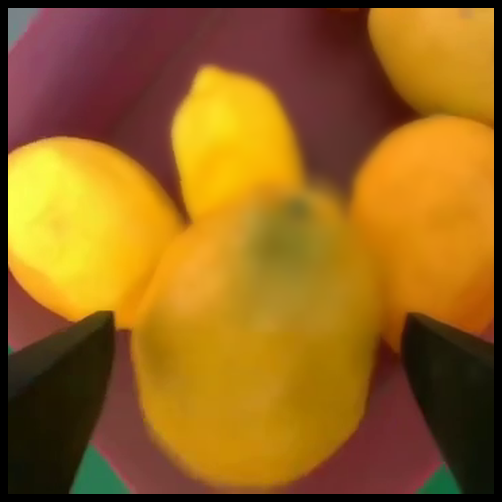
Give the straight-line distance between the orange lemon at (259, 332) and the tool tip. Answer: ~0.7 cm
